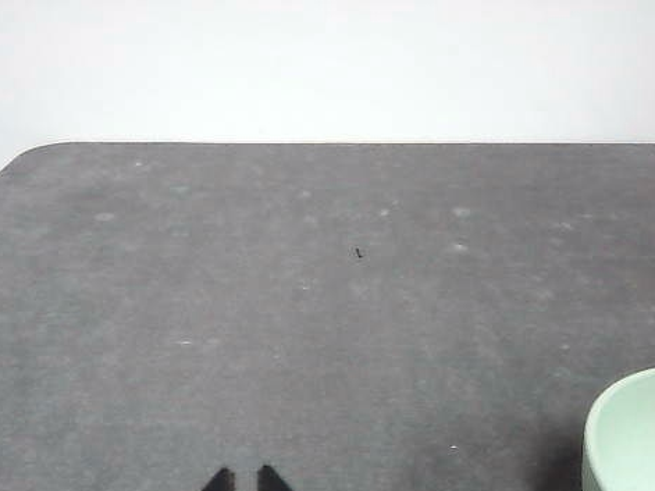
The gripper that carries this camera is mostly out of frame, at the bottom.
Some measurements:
Give the straight-line distance between the bowl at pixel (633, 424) and the tool tip. (Unit: centimetres) Number only.
20.0
